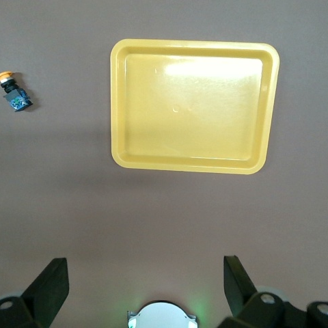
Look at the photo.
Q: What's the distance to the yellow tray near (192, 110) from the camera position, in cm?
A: 56.7 centimetres
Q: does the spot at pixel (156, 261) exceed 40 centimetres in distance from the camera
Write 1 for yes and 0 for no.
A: 1
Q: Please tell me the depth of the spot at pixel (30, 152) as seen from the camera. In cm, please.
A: 61.6 centimetres
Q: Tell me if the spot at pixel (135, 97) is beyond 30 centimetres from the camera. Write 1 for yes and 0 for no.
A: 1
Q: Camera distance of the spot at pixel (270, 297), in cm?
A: 10.3 centimetres
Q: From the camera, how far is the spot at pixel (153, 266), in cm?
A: 67.0 centimetres
